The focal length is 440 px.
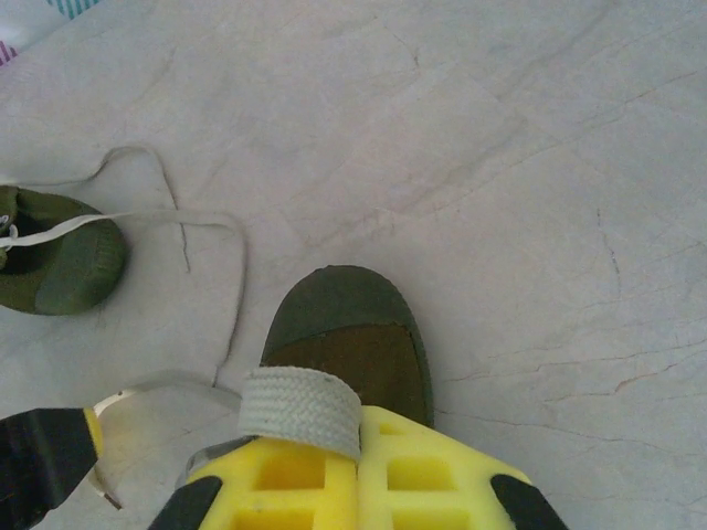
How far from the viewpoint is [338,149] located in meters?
0.30

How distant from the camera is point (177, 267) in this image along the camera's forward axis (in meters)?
0.33

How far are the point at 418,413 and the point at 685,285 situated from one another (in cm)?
14.0

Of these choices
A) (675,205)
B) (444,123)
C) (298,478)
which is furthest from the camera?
(444,123)

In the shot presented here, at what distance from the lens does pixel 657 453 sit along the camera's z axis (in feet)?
0.63

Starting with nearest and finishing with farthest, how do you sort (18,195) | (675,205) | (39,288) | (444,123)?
(675,205)
(444,123)
(39,288)
(18,195)

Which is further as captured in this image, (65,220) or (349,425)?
(65,220)

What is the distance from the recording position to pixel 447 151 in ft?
0.87

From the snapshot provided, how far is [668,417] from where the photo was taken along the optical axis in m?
0.19

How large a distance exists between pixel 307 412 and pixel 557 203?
210 millimetres

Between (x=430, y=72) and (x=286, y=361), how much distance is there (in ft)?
0.67

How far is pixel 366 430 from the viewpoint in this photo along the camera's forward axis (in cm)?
7.9

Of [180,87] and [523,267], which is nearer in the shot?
[523,267]

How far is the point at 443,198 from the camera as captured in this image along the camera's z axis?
25.9 cm

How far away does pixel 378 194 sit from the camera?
10.90 inches

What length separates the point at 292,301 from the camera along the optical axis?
0.24 m

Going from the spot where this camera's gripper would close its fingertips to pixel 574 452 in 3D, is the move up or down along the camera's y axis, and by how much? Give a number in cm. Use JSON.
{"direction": "down", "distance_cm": 5.4}

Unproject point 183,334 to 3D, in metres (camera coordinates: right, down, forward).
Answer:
(-0.120, 0.049, 0.316)

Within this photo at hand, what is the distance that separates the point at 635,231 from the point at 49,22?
1.988ft

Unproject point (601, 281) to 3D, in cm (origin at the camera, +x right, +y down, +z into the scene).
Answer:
(12.7, 0.7, 21.7)

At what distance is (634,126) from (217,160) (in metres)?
0.28

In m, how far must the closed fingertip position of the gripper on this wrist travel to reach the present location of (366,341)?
0.12

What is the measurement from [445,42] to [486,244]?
14.0 cm

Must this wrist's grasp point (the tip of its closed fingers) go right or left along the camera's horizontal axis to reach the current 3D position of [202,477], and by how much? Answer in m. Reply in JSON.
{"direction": "left", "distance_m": 0.023}

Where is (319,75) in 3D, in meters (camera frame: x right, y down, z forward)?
(-0.021, -0.140, 0.317)

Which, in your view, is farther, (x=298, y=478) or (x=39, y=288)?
(x=39, y=288)

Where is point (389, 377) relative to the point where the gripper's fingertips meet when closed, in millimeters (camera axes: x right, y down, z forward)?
(18, 18, 117)
